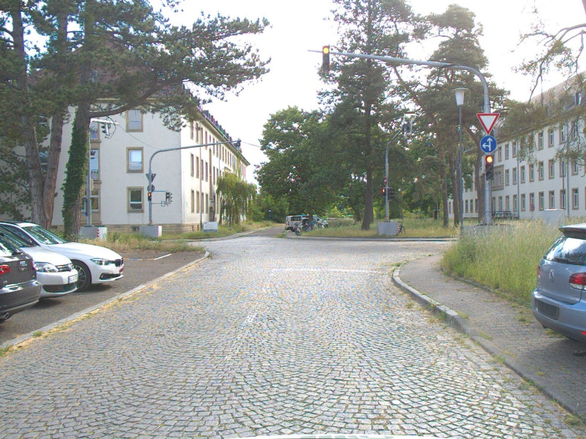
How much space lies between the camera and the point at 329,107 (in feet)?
167

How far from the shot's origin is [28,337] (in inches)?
332

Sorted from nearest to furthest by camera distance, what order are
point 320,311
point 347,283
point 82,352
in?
1. point 82,352
2. point 320,311
3. point 347,283

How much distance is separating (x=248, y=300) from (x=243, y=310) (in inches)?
50.3

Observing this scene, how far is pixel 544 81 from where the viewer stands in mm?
26099

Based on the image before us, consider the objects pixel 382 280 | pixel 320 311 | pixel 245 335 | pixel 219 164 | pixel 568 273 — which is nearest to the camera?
pixel 568 273

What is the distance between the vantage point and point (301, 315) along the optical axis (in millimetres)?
9272

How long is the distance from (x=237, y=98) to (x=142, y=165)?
28985mm

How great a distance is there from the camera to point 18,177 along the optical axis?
48211 mm

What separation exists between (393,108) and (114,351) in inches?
1571

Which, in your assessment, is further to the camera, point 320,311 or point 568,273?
point 320,311

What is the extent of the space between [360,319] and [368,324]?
0.39 meters

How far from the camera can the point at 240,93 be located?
90.2 feet

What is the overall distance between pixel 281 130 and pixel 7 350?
5652 cm

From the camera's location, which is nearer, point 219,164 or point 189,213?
point 189,213

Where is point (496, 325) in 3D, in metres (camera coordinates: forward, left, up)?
(8.17, -2.85, -1.41)

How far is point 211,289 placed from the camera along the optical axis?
43.0ft

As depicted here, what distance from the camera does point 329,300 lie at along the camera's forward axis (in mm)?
11049

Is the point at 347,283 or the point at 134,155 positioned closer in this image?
the point at 347,283

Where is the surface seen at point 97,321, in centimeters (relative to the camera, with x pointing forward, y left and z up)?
(950, 309, -154)

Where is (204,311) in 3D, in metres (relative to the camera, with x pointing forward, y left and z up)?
(9.85, 1.45, -1.46)

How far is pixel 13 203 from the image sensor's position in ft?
156

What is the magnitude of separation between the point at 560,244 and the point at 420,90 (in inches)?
1522
